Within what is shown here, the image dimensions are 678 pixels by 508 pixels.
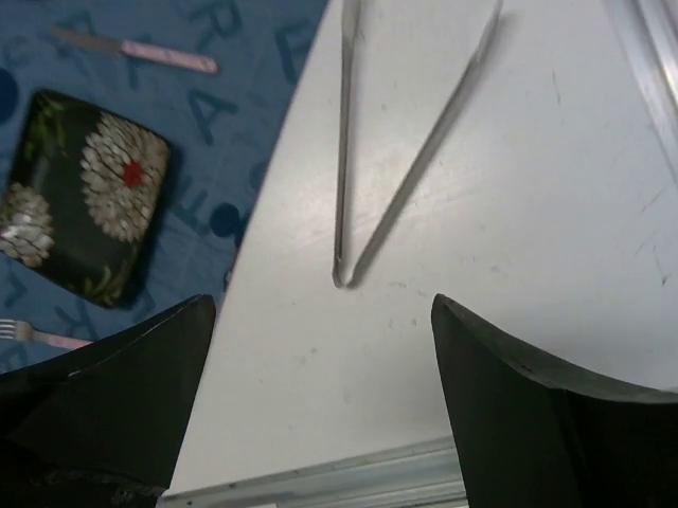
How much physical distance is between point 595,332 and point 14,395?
1.240 feet

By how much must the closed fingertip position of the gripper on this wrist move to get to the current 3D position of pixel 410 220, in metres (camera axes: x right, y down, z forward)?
(0.070, -0.052, 0.224)

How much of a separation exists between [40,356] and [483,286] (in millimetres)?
500

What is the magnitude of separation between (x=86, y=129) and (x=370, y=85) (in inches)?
12.34

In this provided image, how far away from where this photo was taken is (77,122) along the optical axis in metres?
0.449

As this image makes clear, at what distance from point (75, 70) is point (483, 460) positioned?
559 millimetres

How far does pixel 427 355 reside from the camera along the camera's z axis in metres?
0.371

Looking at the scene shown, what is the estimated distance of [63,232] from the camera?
0.464 metres

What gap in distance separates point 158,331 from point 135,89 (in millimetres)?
428

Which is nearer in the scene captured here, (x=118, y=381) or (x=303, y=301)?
(x=118, y=381)

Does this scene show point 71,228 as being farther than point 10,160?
No

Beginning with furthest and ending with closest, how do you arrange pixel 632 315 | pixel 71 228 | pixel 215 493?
pixel 71 228 → pixel 215 493 → pixel 632 315

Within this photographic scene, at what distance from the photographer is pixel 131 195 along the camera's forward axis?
44.0 centimetres

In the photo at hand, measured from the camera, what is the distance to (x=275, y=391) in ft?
1.348

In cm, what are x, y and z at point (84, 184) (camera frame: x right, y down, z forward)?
(-28.4, -8.4, 45.7)

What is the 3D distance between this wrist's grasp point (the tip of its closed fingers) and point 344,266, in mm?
241

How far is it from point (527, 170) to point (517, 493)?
0.316 metres

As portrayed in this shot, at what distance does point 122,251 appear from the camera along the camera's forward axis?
0.442 m

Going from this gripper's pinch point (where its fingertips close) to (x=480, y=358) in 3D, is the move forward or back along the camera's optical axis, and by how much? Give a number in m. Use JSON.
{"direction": "back", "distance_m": 0.047}

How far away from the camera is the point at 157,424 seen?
0.107 metres

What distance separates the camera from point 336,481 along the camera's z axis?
0.397m

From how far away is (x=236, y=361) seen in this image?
42.1 centimetres

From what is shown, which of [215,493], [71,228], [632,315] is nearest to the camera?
[632,315]

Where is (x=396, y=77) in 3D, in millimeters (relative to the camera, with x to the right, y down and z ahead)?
(52, -166, 374)

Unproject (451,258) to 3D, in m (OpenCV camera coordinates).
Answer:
(0.099, -0.001, 0.364)

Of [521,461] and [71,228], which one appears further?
[71,228]

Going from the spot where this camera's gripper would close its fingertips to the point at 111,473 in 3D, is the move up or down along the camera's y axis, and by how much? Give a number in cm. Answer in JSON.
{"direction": "down", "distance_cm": 2.8}
